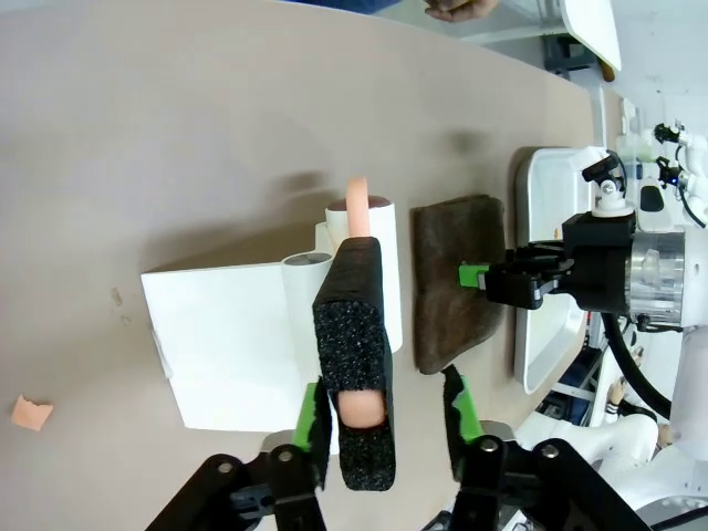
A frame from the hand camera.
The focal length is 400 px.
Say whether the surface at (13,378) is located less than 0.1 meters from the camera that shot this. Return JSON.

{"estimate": false}

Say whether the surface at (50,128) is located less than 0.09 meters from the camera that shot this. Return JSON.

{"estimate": false}

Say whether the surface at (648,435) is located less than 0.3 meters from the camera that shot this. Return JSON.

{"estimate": false}

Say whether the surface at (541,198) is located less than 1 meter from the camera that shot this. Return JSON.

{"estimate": true}

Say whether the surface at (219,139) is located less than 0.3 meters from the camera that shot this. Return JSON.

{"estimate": true}

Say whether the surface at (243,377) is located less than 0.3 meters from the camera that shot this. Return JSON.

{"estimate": true}

